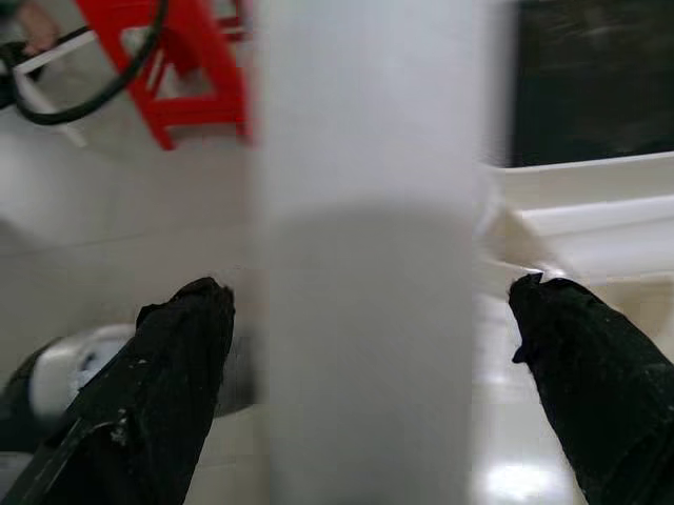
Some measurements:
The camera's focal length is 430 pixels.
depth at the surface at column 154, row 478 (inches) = 2.6
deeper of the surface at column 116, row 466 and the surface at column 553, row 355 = surface at column 553, row 355
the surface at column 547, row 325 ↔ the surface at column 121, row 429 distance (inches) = 3.1
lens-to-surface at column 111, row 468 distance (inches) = 2.4
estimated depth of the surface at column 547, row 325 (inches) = 3.5
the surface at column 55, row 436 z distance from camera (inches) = 2.4
